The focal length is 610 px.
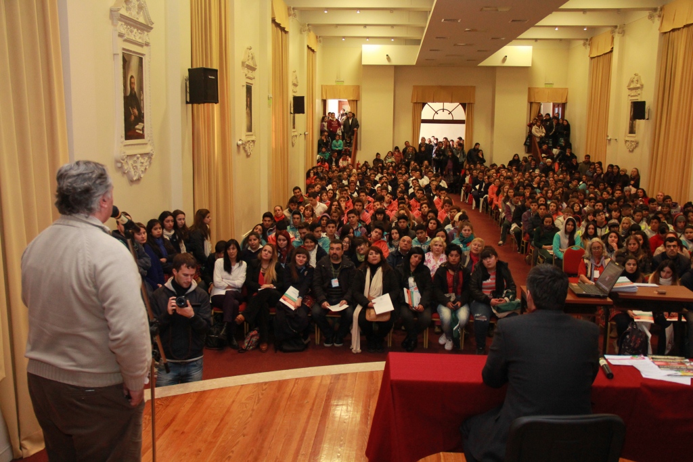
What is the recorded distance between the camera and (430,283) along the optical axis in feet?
21.9

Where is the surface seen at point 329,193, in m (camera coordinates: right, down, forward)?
(-0.34, -0.78, 12.58)

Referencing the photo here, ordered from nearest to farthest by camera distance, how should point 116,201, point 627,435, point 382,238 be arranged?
point 627,435
point 116,201
point 382,238

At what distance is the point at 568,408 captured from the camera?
2568 mm

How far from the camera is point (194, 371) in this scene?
16.2ft

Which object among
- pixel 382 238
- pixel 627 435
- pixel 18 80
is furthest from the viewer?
pixel 382 238

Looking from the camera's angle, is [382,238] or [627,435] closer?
[627,435]

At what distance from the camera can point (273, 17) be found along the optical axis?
12.1 metres

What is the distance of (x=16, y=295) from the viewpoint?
388 cm

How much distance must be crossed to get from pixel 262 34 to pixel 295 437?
29.8 ft

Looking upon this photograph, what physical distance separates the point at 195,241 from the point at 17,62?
3.74 metres

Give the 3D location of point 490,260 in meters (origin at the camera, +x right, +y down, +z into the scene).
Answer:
(1.53, 0.32, 6.49)

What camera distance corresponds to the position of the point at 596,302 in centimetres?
429

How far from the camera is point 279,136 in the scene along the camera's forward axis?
43.9 feet

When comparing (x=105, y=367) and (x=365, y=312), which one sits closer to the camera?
(x=105, y=367)

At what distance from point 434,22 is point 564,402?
11.8 metres

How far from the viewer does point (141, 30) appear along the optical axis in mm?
6281

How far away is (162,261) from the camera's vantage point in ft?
22.1

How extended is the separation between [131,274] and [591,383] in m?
1.95

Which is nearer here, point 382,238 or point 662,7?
point 382,238

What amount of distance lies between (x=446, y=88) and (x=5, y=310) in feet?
68.3

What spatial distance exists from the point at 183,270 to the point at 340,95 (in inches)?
738

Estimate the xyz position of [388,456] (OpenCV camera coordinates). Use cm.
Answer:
(22, 121, 329)
